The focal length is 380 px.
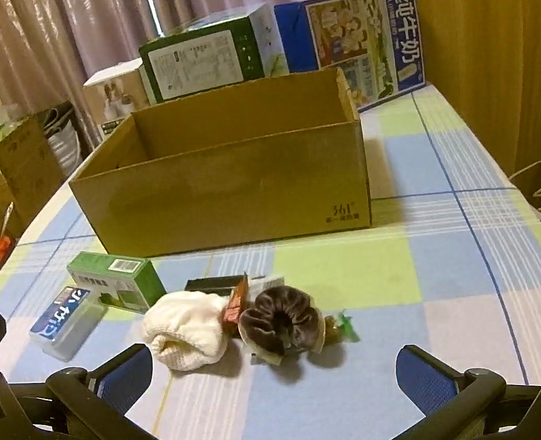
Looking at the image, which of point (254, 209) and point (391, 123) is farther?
point (391, 123)

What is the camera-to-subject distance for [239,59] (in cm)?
60.1

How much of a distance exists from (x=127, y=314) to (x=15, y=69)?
196.7cm

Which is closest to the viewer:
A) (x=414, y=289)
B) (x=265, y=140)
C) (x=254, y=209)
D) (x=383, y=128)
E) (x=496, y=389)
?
(x=496, y=389)

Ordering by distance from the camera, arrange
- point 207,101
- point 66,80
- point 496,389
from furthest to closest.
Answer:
point 66,80
point 207,101
point 496,389

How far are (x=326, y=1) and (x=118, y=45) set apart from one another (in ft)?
4.460

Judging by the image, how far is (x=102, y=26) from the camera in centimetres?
149.6

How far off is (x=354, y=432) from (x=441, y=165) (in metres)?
0.389

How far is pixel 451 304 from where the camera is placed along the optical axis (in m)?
0.315

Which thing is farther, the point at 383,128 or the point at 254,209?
the point at 383,128

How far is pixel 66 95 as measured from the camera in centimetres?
166.6

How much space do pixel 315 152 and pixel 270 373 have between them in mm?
211

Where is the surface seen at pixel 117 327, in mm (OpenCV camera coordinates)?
(-166, 113, 384)

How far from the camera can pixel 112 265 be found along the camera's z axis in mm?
382

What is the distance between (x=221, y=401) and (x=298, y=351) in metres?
0.078

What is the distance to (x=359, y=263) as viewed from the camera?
1.267 ft

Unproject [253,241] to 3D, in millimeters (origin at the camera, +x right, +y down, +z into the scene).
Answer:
(-20, 24, 450)

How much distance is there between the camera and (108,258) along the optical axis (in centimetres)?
39.3

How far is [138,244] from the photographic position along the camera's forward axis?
465 mm

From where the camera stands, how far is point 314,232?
1.435 feet

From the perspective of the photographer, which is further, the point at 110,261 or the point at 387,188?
the point at 387,188

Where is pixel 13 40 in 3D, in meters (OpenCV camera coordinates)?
(-1.326, -0.970, 1.536)

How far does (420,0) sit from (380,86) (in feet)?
0.801
